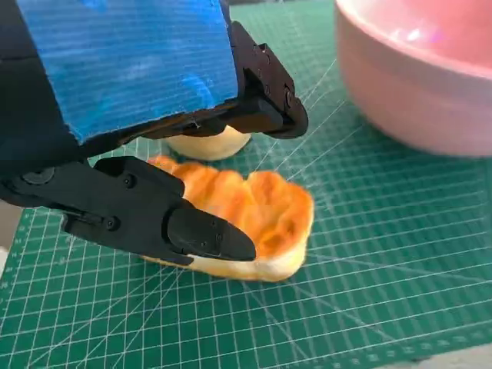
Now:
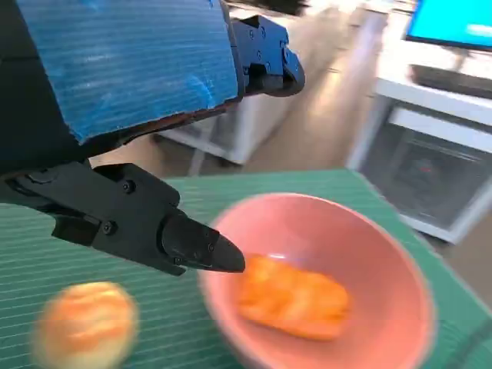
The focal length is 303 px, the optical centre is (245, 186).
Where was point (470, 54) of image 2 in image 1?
out of view
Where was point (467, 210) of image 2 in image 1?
out of view
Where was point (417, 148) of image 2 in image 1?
out of view
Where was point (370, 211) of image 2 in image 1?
out of view
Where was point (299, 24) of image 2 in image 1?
out of view
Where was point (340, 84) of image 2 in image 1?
out of view
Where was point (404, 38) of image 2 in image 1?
out of view
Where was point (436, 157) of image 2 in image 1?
out of view
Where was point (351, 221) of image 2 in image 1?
out of view
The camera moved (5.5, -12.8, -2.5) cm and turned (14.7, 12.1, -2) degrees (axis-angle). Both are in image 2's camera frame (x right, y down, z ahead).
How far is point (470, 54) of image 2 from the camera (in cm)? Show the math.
In image 1: out of view, so can't triangulate
Depth: about 103.8 cm
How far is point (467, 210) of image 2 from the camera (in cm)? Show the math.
In image 1: out of view, so can't triangulate
Depth: about 125.6 cm
